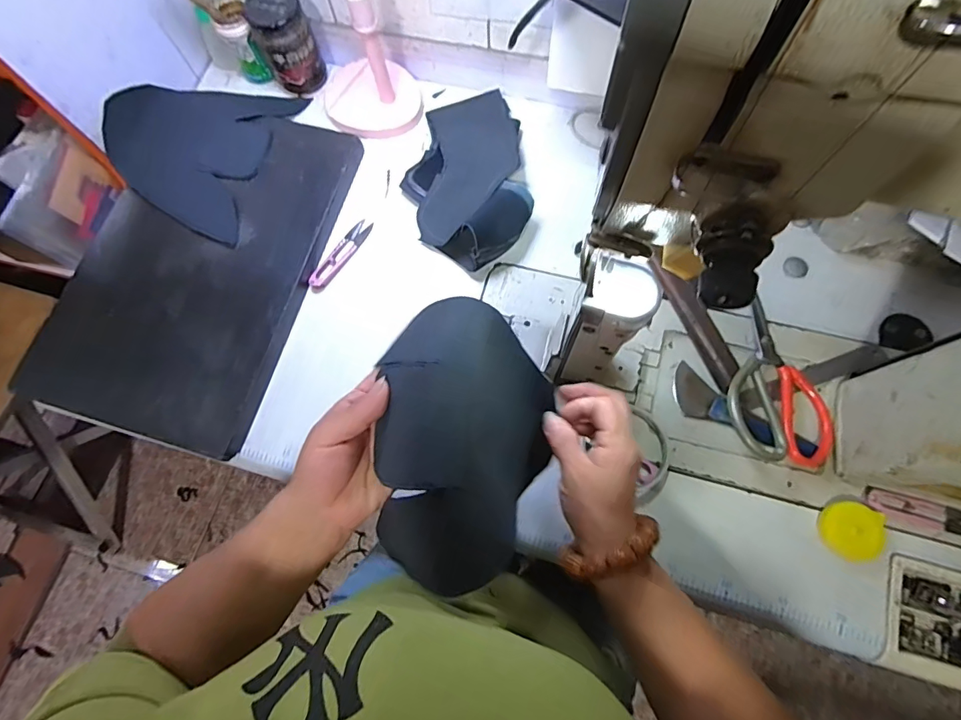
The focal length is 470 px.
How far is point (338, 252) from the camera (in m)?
0.536
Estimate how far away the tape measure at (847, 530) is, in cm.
42.5
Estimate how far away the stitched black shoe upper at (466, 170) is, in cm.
53.5
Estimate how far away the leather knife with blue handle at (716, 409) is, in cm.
46.2
